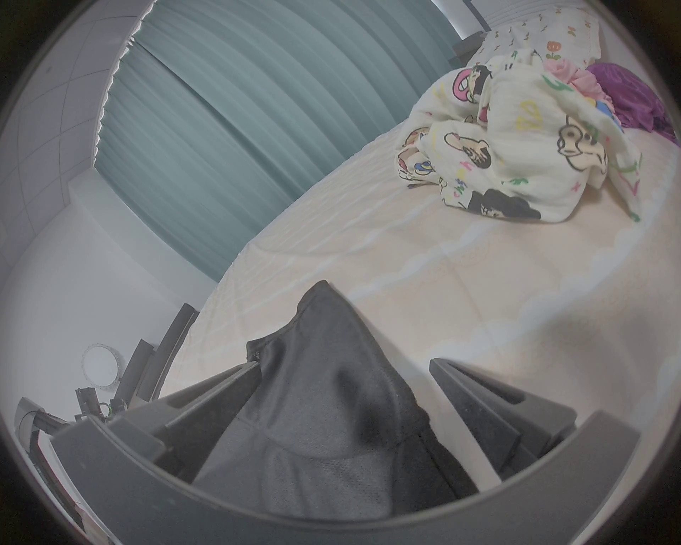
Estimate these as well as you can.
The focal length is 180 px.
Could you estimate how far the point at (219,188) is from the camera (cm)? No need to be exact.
133 cm
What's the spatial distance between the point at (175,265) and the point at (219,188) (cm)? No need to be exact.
130 cm
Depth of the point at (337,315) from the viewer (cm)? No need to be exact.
16 cm
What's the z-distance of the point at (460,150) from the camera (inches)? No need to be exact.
5 in
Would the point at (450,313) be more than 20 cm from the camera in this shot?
Nope
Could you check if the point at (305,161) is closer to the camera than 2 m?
Yep
